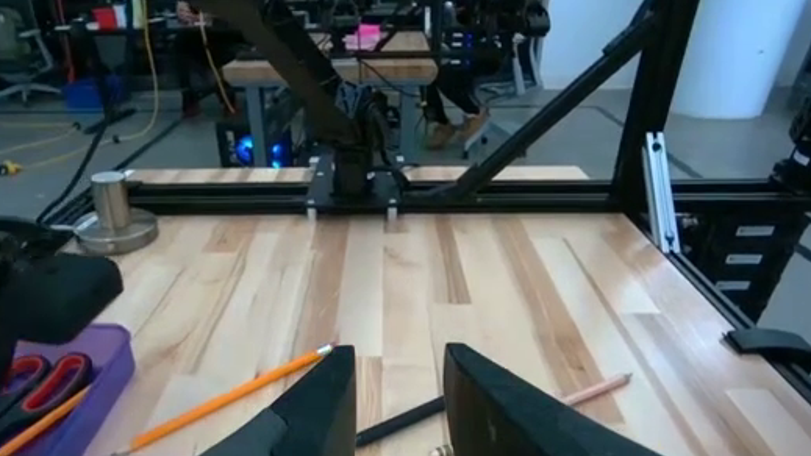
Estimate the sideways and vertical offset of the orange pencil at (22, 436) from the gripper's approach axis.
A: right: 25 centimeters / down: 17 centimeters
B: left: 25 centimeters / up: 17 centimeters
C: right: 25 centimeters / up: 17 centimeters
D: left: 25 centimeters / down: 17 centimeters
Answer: D
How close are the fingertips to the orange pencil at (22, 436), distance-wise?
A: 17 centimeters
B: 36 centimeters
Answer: B
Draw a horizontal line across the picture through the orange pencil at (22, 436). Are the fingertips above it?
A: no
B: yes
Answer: B
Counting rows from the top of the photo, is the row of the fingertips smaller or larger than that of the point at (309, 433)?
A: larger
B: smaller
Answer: B
